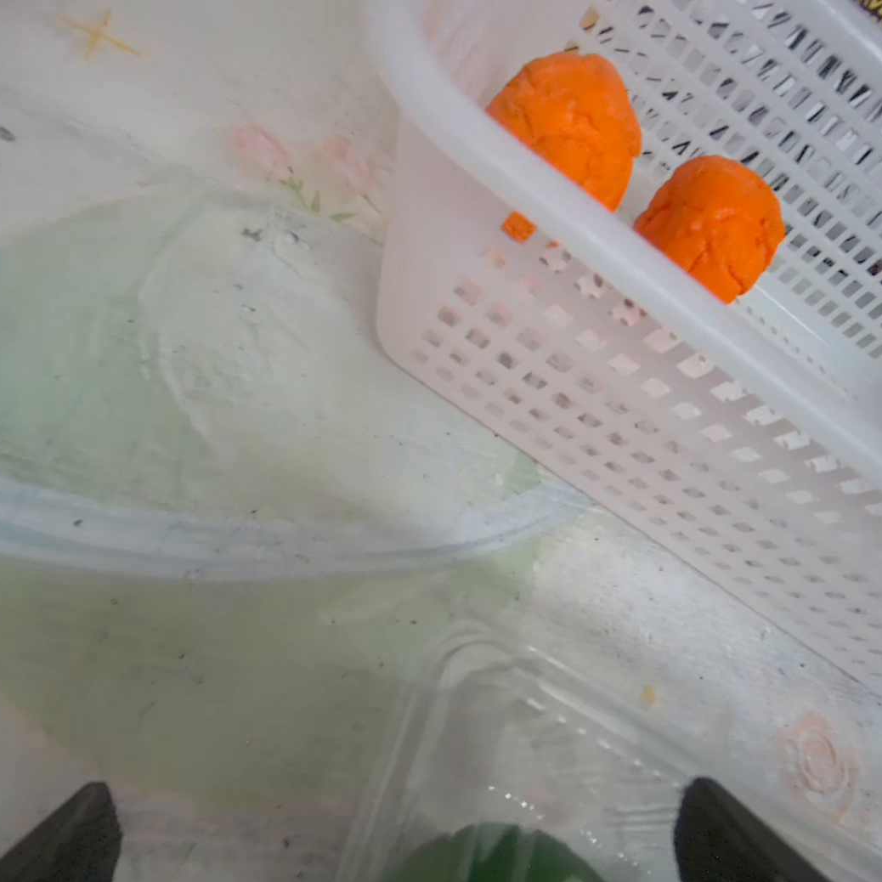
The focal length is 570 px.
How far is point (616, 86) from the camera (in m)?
0.217
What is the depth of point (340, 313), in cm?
21.0
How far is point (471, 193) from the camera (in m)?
0.130
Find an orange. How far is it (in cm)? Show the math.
Pixel: (562, 108)
Opposite edges: (522, 68), (636, 156)
Span in pixels = sqrt((636 - 522)^2 + (156 - 68)^2) = 144 px
True span: about 5.3 cm
Distance = focal length * true span / span in pixels = 570 * 5.3 / 144 = 21.0 cm
